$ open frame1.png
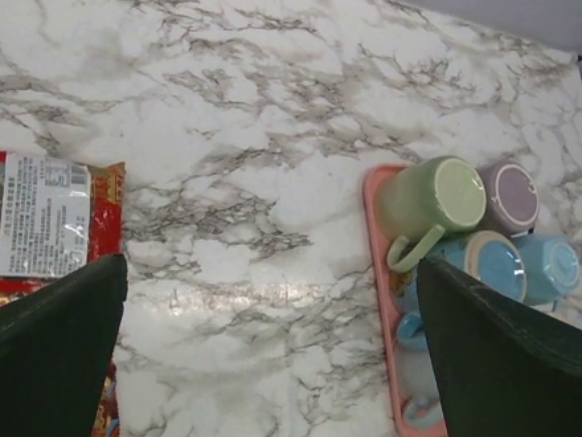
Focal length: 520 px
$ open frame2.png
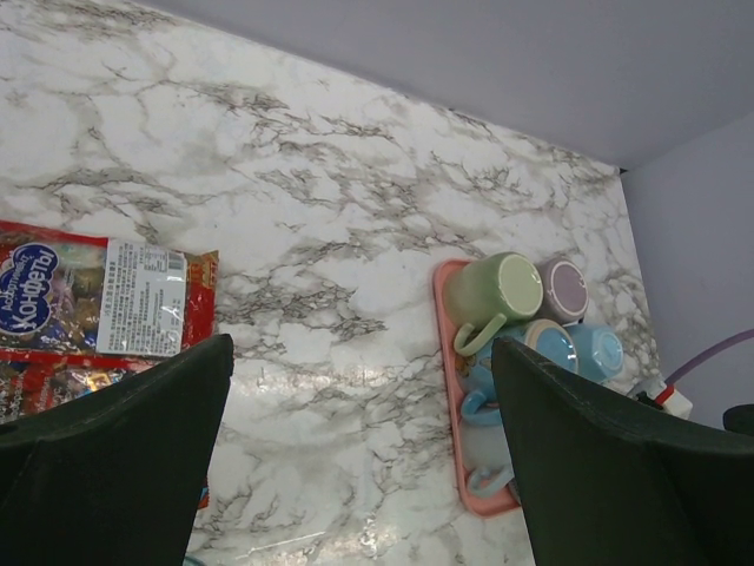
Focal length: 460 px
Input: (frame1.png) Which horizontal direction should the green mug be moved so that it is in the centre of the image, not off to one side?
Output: left
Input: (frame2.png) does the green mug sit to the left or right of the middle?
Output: right
